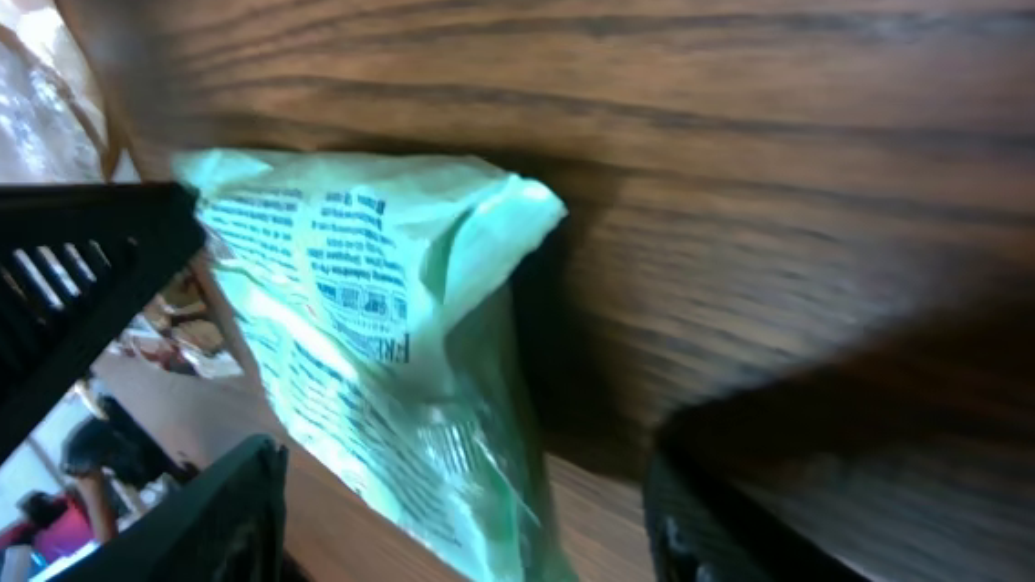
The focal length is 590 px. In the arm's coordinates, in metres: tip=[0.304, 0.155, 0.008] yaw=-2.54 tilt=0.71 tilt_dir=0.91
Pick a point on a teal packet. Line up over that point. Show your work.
Teal packet: pixel (367, 245)
Going straight down, the gripper lands at: (477, 468)
Gap right in the image ≈ -0.017 m
Gap up in the image ≈ 0.037 m
Image right, in the arm's axes = (cos(yaw), sin(yaw)) = (cos(-2.54), sin(-2.54)) = (-0.824, -0.566)
Image up, in the arm's axes = (-sin(yaw), cos(yaw)) = (0.566, -0.824)
Move = gap right · image right + gap up · image up = -0.017 · (-0.824, -0.566) + 0.037 · (0.566, -0.824) = (0.035, -0.021) m
New position = tip + move = (0.304, 0.155) + (0.035, -0.021) = (0.339, 0.134) m
Length of the move = √(0.035² + (-0.021)²) = 0.041 m
Already lined up (within 0.02 m)? 0.041 ≥ 0.02, so no
